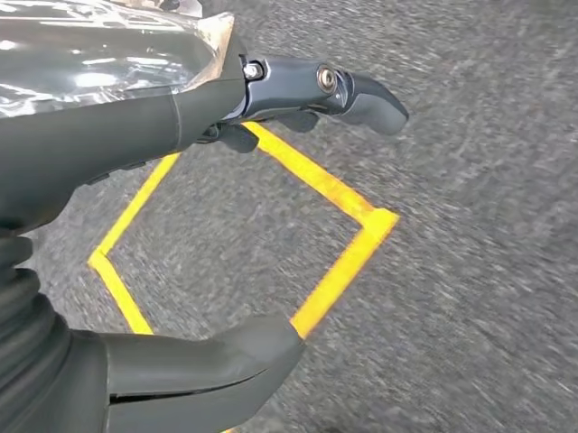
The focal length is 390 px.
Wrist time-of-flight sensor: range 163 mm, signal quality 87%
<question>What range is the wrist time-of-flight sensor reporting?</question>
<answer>163 mm</answer>
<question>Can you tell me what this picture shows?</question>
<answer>A dark robotic gripper with jointed fingers is held over a grey carpeted floor marked with a yellow outline.</answer>
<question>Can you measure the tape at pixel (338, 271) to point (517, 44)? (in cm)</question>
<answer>41.2</answer>
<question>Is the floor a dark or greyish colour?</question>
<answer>Yes, it's grey.</answer>
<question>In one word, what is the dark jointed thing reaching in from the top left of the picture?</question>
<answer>Finger</answer>
